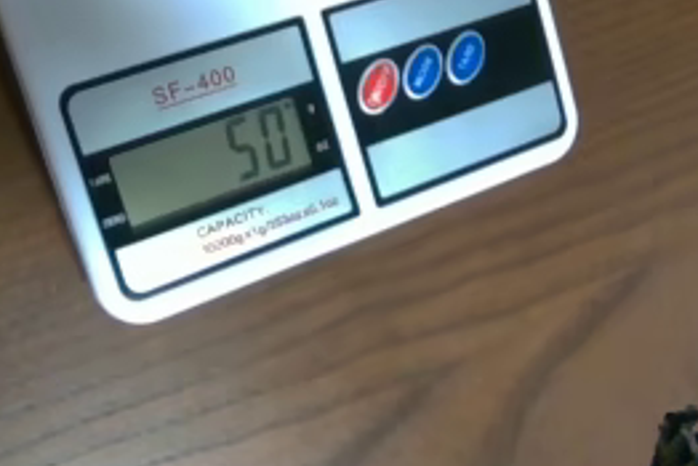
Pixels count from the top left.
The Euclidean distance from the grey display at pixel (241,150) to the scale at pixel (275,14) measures 3.7 cm.
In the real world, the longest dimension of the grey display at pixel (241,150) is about 5.0 cm.
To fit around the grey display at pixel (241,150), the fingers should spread 1.8 cm.
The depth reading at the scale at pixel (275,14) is 22.5 cm.
